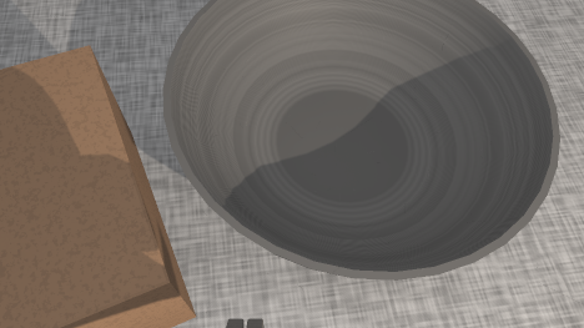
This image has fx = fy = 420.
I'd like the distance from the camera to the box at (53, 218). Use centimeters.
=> 13.1 cm
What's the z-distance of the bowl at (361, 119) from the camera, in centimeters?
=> 23.6 cm
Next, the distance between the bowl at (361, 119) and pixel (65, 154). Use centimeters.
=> 15.1 cm
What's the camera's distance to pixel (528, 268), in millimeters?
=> 204 mm
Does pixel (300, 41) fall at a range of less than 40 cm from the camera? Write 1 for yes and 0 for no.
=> 1
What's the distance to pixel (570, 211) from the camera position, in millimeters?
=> 222 mm
